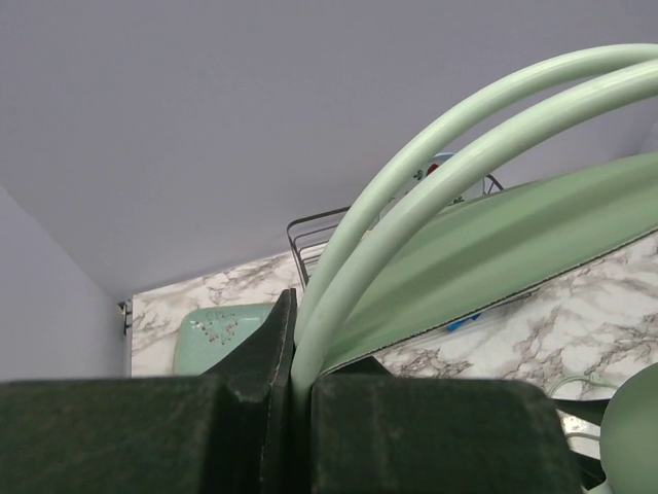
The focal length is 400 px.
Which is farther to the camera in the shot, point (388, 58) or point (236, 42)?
point (388, 58)

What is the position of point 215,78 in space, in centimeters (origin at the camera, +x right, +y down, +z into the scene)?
(-15.4, -22.8, 52.8)

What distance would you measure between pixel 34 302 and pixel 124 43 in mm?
362

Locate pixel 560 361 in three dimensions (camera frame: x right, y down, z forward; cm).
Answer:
(36.9, 17.7, 64.3)

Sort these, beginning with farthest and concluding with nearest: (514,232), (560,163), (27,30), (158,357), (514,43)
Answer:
(560,163) > (158,357) > (514,43) > (27,30) > (514,232)

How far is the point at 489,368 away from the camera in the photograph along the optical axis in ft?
2.114

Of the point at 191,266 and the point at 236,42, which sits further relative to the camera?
the point at 191,266

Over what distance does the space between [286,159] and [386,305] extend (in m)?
0.604

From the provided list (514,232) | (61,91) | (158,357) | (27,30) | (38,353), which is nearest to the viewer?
(514,232)

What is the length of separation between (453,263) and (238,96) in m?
0.544

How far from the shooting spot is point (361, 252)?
74mm

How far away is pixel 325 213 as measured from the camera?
733 mm

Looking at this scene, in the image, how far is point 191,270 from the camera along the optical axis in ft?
2.590

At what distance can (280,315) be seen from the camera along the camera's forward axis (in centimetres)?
10.3

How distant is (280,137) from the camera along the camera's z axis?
24.57 inches

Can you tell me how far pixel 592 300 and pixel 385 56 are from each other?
54.8 cm

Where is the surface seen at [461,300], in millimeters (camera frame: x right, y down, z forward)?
(24, 9, 76)

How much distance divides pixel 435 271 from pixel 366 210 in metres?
0.019

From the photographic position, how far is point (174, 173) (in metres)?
0.618

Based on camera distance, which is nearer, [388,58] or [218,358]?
[388,58]

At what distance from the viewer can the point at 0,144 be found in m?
0.511

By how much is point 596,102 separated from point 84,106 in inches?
23.27

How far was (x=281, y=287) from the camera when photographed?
0.772 meters
